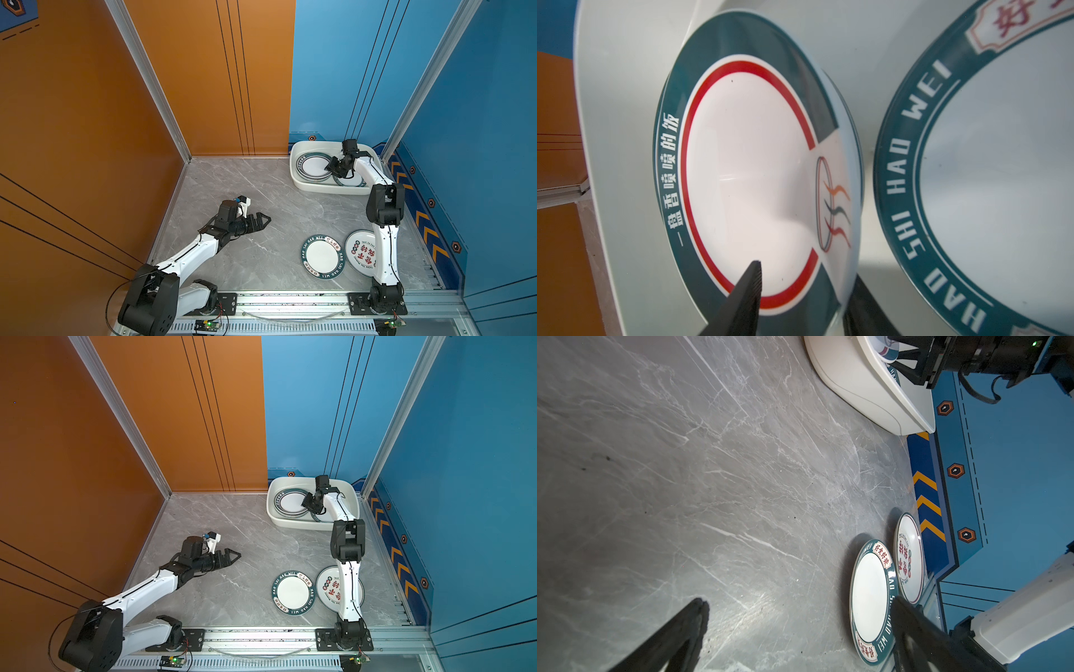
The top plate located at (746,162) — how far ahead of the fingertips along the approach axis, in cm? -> 7.5
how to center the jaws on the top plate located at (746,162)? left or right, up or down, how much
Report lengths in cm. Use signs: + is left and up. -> (+4.1, +1.9)
